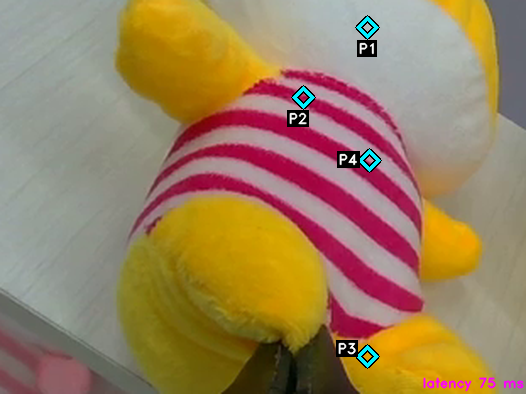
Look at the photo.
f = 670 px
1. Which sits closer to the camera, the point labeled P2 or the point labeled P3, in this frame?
The point labeled P3 is nearer.
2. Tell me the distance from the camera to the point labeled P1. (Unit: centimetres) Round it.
18 centimeters or so.
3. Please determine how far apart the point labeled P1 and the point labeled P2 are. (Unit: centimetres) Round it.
The distance is about 3 centimeters.
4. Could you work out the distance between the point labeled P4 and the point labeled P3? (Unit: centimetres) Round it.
Just about 5 centimeters.
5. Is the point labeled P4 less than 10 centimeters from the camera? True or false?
False.
